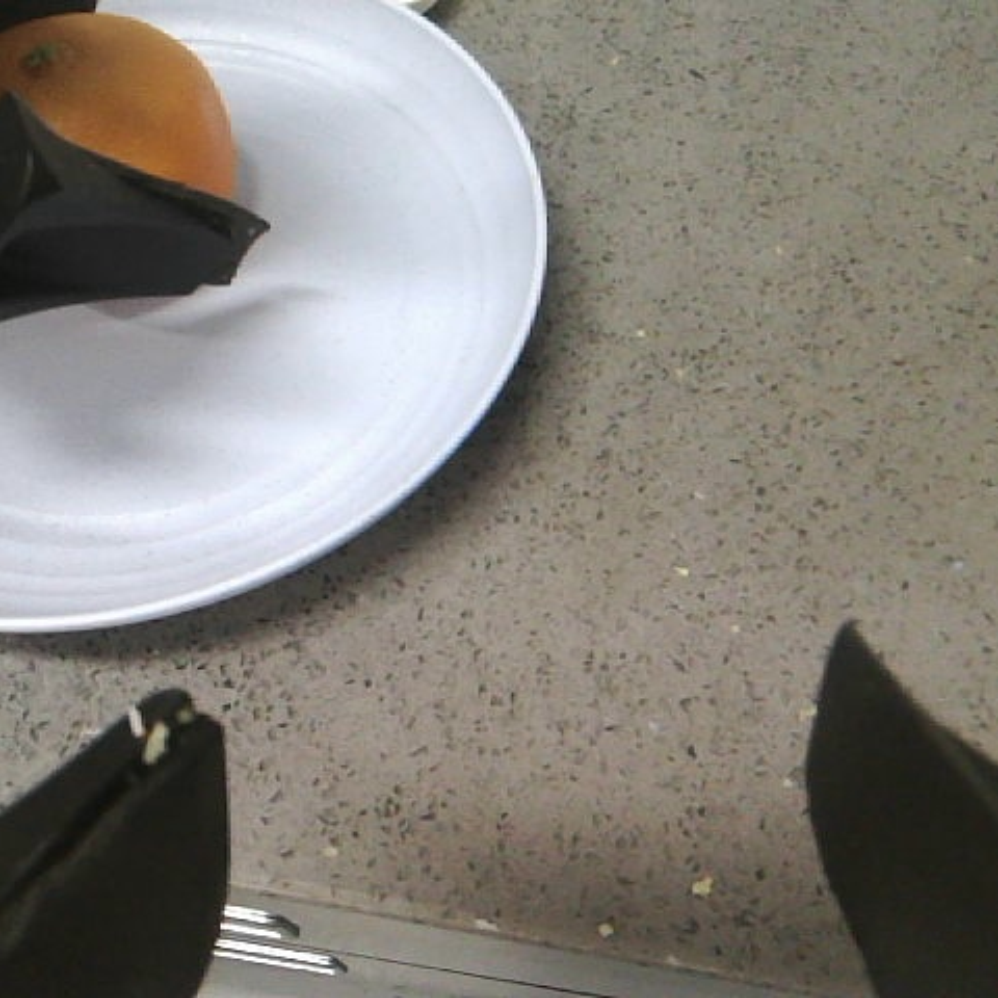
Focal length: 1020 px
Query: How much more must the gripper move forward for its fingers to be level with the plate near (88, 466)? Use m.
Result: 0.15
Query: The orange near (115, 84) on the left side of the tool?
Result: yes
Query: How far is it, along the gripper's heading, from the fingertips to the orange near (115, 84)? Use m.
Result: 0.17
Query: Estimate the left/right move needed to align the gripper with the plate near (88, 466). Use m.
Result: left by 0.11
Query: Which direction, up or down in its own view, must the hand go to point right at the orange near (115, 84)?
Result: up
